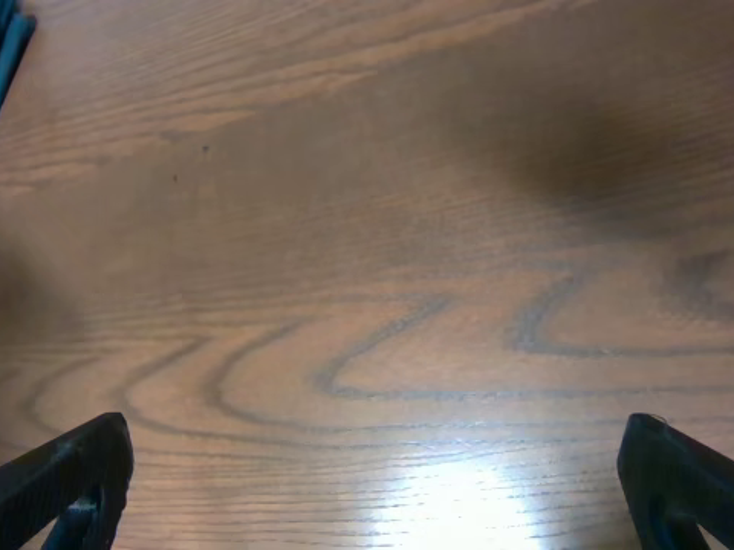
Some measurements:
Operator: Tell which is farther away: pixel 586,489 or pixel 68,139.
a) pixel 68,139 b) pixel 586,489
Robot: a
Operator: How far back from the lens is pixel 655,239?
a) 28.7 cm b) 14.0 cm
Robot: a
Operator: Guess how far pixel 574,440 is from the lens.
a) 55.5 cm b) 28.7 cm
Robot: b
